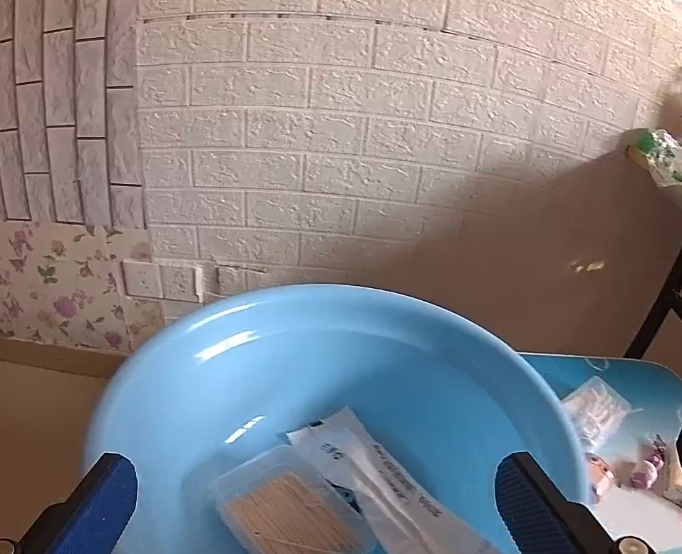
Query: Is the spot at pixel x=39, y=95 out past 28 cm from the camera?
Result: yes
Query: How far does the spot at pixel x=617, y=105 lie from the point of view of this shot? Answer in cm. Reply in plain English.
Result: Roughly 64.9 cm.
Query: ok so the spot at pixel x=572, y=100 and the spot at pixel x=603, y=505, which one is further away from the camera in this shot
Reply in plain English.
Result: It would be the spot at pixel x=572, y=100.
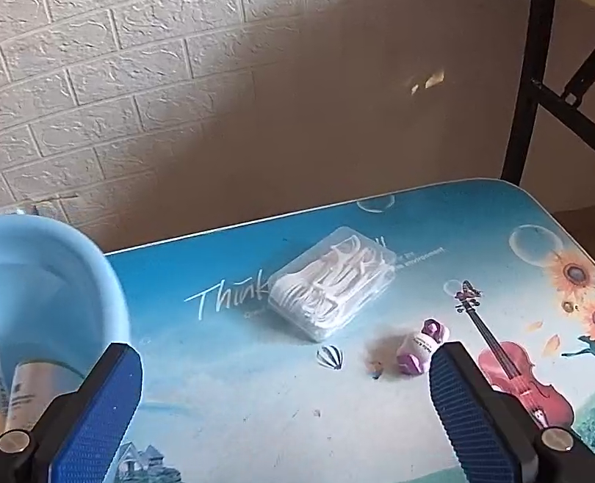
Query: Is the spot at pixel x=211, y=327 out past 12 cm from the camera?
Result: yes
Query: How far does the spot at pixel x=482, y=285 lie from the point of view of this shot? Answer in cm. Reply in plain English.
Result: Roughly 30.6 cm.
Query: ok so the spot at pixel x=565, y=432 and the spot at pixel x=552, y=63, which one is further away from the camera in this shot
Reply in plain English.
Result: It would be the spot at pixel x=552, y=63.
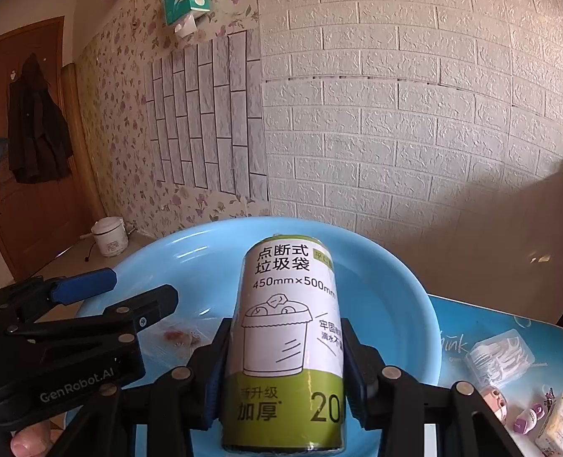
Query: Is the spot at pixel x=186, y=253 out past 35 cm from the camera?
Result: no
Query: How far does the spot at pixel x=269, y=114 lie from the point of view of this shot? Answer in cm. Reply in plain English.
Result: Roughly 73.2 cm.
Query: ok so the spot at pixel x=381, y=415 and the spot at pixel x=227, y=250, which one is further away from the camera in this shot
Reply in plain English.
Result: It would be the spot at pixel x=227, y=250.
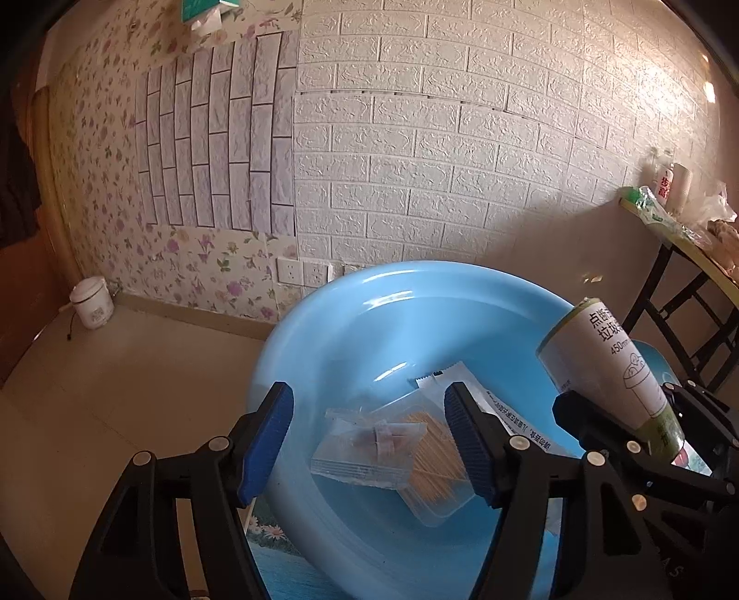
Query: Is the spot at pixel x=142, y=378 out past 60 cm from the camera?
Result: yes
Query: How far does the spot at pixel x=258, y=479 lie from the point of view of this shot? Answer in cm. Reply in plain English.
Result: Roughly 7.3 cm.
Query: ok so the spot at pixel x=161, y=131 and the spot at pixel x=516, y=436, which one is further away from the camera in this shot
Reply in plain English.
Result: It would be the spot at pixel x=161, y=131.
